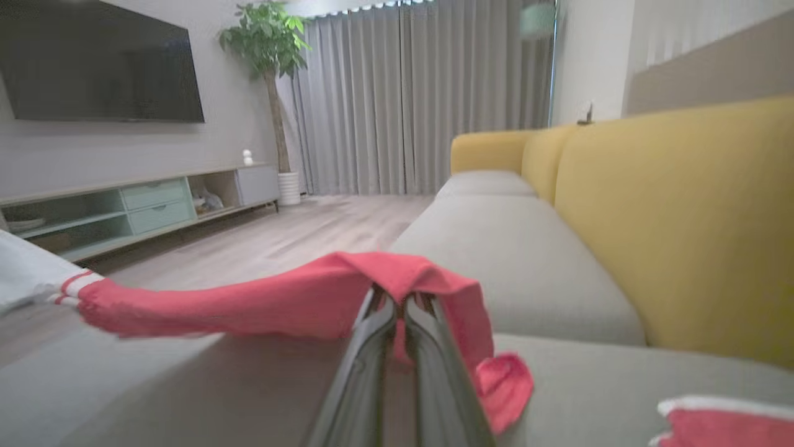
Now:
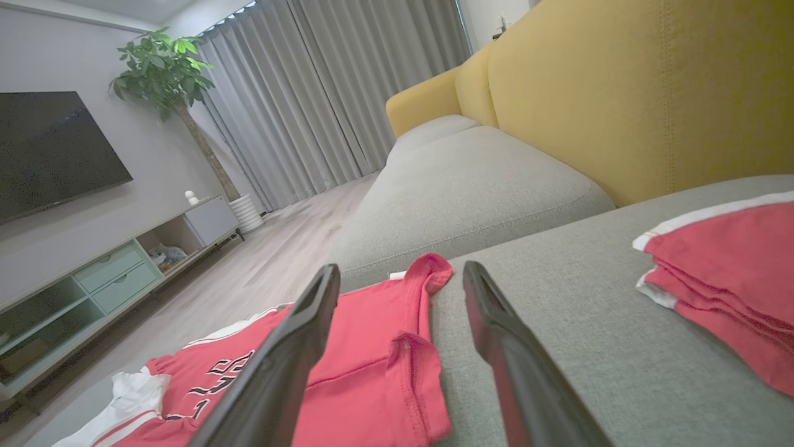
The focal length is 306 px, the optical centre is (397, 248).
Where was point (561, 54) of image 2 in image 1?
[642, 178]
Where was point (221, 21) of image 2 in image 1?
[334, 12]
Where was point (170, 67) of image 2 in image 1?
[275, 38]
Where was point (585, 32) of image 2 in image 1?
[673, 172]
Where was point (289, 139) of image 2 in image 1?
[353, 136]
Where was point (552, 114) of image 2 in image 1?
[613, 223]
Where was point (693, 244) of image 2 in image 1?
[710, 430]
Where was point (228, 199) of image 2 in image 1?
[279, 170]
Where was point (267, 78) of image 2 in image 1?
[354, 76]
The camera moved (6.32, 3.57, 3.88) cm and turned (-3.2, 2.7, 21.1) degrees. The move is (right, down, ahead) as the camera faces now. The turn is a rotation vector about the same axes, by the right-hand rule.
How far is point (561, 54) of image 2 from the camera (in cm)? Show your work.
Same point in image 1: (642, 178)
Lens distortion: small
Corrected for the turn = (642, 178) rotated by (3.2, -2.7, -21.1) degrees = (581, 82)
Shift in y = 82 - 54 = 28 px
Pixels from centre = 82 - 248 = -166 px
Depth = (focal length * move down - pixels from centre * move ahead) / shift = (306 * 3.57 - (-166) * 3.88) / 28 = (1092.42 - (-644.08)) / 28 = 1736.5 / 28 = 62.0 cm
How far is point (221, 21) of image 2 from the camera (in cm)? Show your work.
Same point in image 1: (334, 12)
Lens distortion: small
Corrected for the turn = (334, 12) rotated by (3.2, -2.7, -21.1) degrees = (227, 24)
Shift in x = 227 - 221 = 6 px, too small to triangulate
Estimated depth ≈ 308.0 cm
